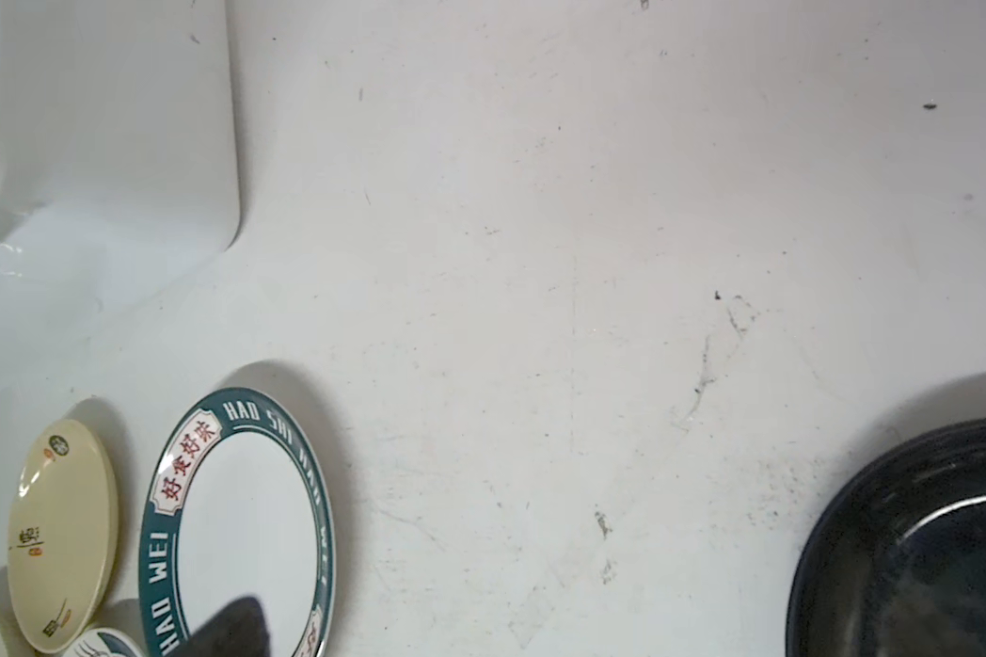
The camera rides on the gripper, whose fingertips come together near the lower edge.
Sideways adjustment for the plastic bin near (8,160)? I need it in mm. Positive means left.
258
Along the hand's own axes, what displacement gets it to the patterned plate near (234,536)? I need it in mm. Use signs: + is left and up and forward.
[199, -214, 209]
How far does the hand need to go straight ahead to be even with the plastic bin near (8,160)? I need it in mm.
217
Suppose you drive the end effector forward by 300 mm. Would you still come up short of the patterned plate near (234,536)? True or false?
false
